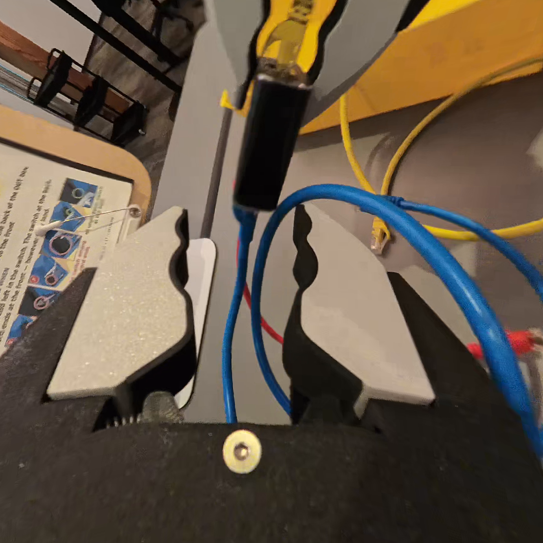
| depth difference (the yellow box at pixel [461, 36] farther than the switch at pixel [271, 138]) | 103 millimetres |
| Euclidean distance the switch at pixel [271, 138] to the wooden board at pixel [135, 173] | 278 millimetres |
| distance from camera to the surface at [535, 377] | 233 millimetres |
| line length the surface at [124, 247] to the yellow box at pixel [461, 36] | 281 millimetres |
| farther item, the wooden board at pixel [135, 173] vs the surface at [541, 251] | the wooden board at pixel [135, 173] |
